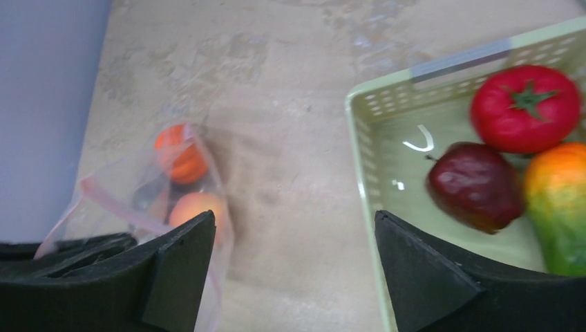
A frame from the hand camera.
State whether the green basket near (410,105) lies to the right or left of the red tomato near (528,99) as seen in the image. Left.
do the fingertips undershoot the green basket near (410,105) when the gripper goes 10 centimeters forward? Yes.
